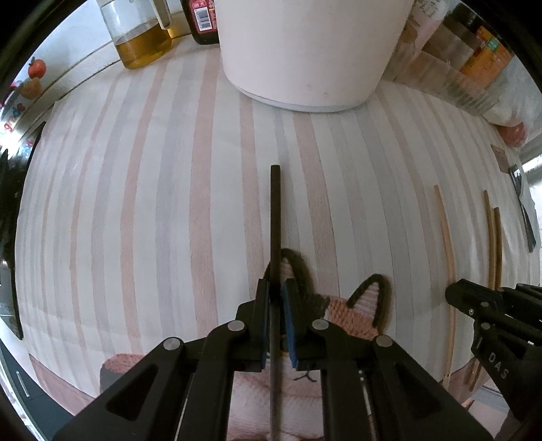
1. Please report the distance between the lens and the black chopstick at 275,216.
5.7 inches
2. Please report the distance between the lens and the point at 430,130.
6.6 inches
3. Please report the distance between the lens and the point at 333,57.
4.3 inches
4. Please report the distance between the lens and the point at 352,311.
5.3 inches
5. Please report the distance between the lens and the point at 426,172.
6.2 inches
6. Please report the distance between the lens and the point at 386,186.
6.1 inches
